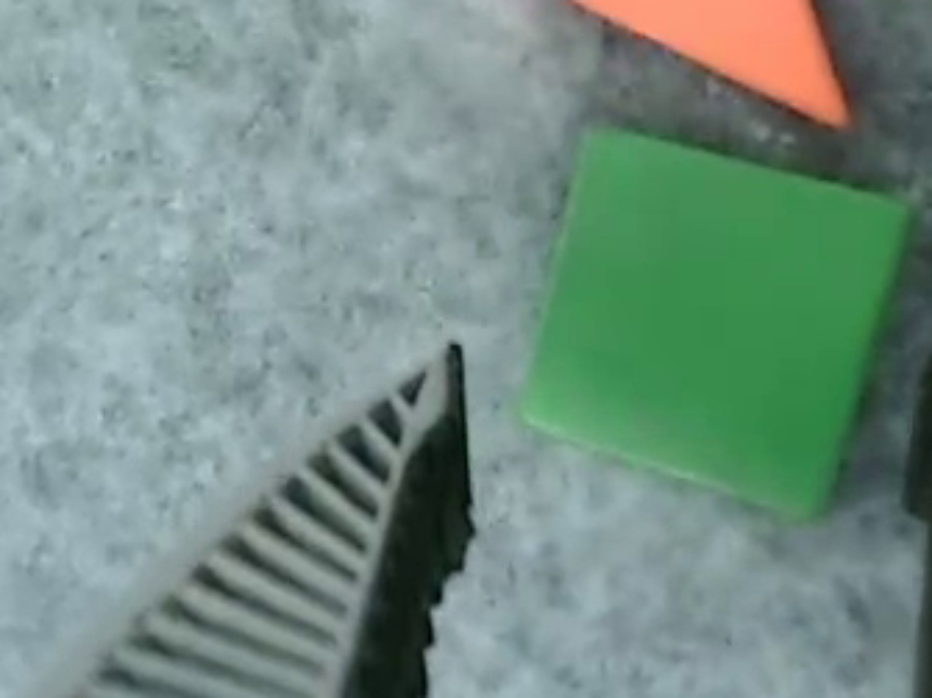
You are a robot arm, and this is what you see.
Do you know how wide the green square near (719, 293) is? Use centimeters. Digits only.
3.5
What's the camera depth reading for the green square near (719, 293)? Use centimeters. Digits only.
13.4
